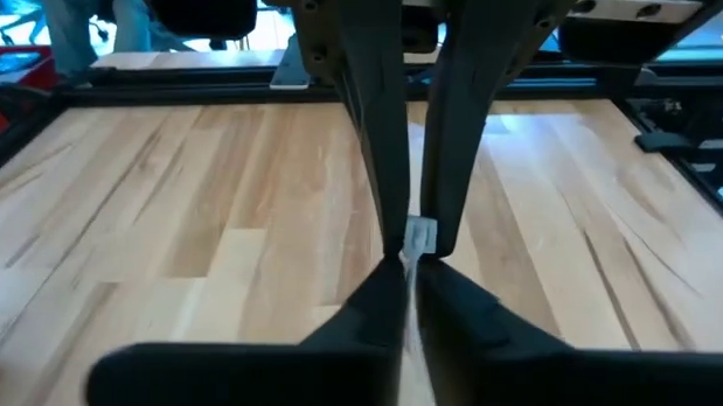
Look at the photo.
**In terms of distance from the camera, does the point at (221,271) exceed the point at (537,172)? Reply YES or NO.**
NO.

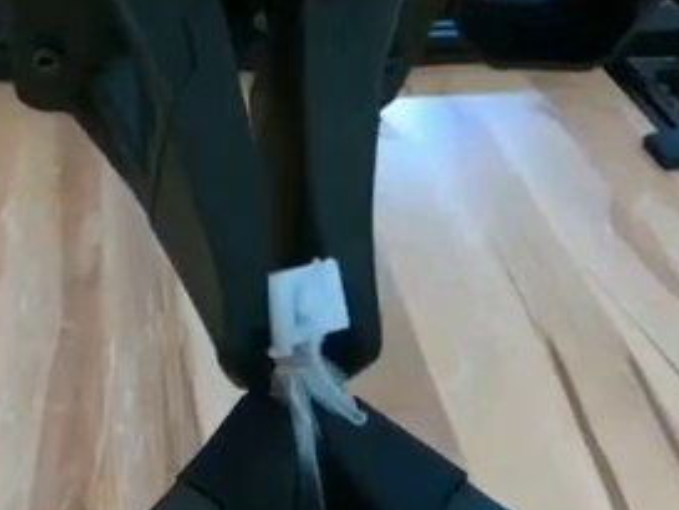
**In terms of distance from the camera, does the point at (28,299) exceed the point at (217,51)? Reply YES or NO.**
YES.

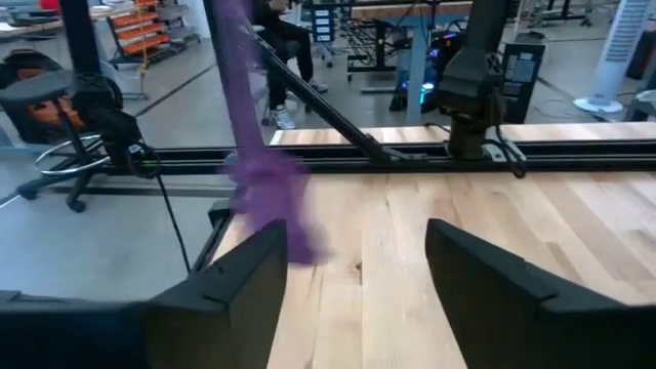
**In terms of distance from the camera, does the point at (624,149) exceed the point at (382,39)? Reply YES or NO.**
NO.

